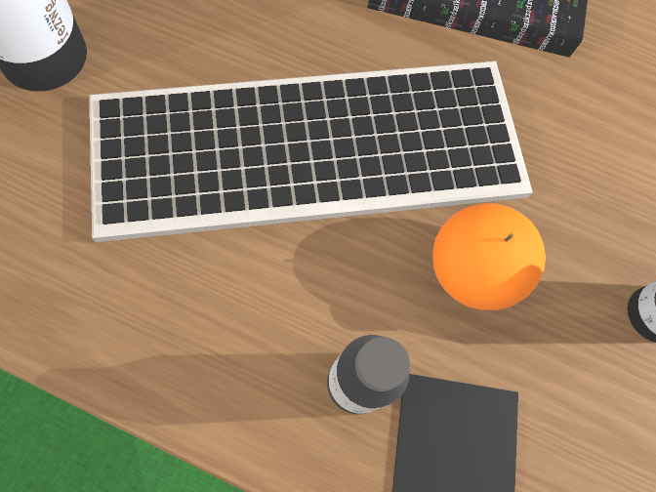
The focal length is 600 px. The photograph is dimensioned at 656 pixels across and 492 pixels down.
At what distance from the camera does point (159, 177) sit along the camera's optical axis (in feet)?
1.543

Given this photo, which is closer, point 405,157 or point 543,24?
point 405,157

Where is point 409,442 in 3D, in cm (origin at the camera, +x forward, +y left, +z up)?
(43.6, -5.9, -14.3)

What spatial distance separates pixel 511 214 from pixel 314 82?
201 mm

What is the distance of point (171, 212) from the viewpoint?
0.462m

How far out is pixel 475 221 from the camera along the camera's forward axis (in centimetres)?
42.8

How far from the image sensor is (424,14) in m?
0.556

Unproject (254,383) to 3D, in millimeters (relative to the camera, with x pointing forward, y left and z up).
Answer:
(442, 55, -102)

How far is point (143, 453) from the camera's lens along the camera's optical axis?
1.055 m

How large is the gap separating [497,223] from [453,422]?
149 millimetres

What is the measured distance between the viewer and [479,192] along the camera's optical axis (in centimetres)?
49.6

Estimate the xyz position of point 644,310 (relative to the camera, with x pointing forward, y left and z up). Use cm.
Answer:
(46.8, -24.1, -4.9)

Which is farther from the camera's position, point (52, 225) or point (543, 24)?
point (543, 24)

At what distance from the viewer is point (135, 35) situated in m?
0.531

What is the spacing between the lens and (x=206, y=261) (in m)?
0.469

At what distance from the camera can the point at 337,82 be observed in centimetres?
51.5

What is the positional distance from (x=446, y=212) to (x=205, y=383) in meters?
0.239

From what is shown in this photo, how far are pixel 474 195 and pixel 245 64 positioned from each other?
0.761ft

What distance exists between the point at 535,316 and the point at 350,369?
192 mm

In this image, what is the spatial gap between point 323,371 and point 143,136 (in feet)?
0.788
